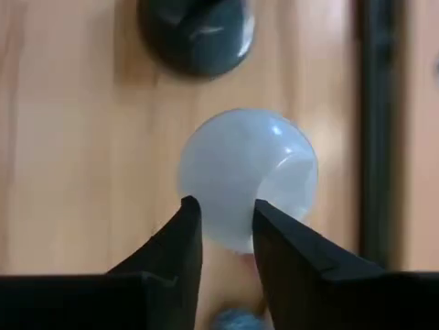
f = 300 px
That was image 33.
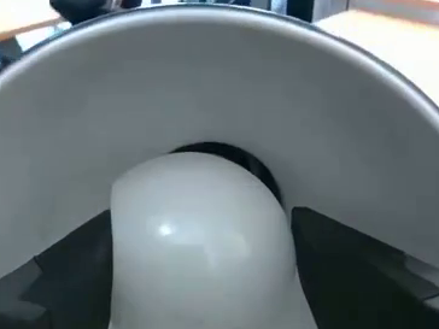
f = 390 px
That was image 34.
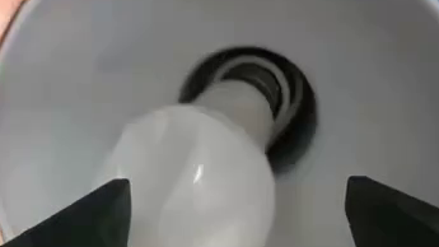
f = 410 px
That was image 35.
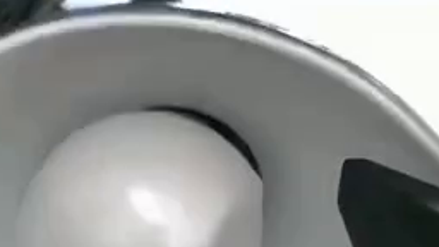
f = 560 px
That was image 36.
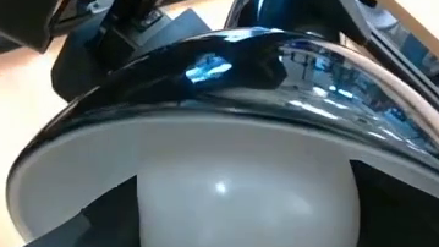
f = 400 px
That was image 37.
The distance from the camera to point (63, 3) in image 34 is 168 millimeters.
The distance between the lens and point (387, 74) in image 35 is 157 millimeters.
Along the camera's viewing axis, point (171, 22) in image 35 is 166 millimeters out.
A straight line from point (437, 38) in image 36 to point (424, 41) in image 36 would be 42 millimeters long.
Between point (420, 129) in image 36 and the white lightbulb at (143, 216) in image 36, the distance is 66 millimeters.
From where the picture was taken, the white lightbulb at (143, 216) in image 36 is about 137 millimeters away.
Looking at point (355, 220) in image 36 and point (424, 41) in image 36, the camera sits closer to point (355, 220) in image 36.
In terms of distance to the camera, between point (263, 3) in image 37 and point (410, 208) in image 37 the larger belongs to point (263, 3) in image 37.
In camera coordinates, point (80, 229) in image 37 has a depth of 70 millimeters.
